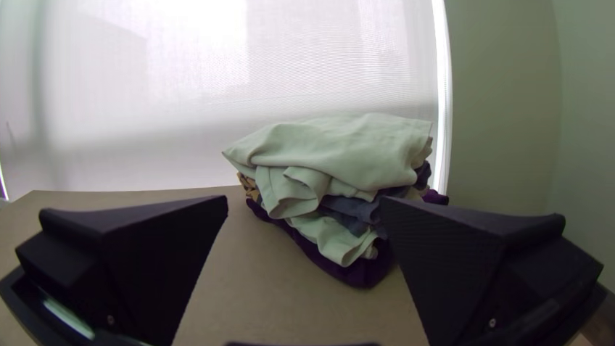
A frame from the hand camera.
- I need the actual distance from the clothes at [341, 154] to point [214, 280], not the on-screen one. Tell me briefly.
- 21.3 centimetres
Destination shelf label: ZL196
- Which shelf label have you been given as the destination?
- Shelf label ZL196
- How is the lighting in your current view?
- Bright light comes through the covered window from behind, leaving the foreground fairly dim.
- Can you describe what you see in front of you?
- A pile of folded or crumpled fabric items sits on a flat brownish surface, with a pale green piece on top and darker pieces beneath. Behind it is a bright window covered by a translucent shade, with a plain greenish wall to the right. The two dark jaws of my gripper are visible in the foreground.
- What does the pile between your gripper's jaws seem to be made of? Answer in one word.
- Fabric
